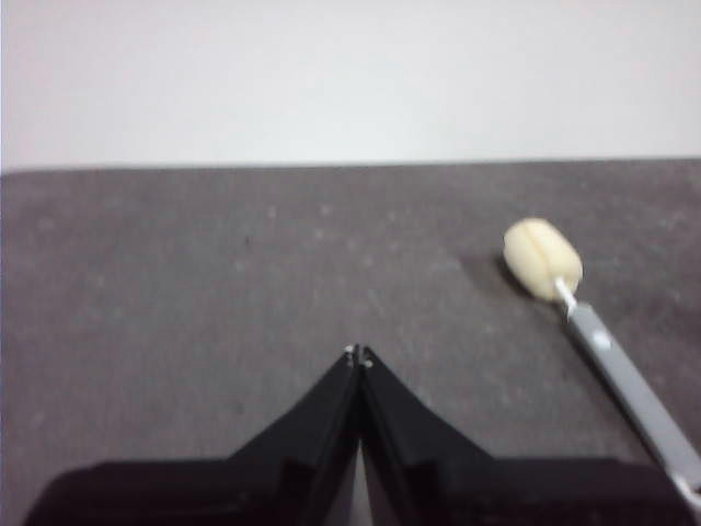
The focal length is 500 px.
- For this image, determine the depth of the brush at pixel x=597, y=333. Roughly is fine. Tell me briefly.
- The camera is separated from the brush at pixel x=597, y=333 by 36 cm.
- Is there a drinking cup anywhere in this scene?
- No, there isn't one.
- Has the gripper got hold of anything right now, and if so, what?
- Nothing
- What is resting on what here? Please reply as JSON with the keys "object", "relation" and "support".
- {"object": "brush-like tool with a cream head and grey handle", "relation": "on", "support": "dark grey surface"}
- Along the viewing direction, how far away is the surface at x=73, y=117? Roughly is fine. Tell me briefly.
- The distance from the camera to the surface at x=73, y=117 is 69 cm.
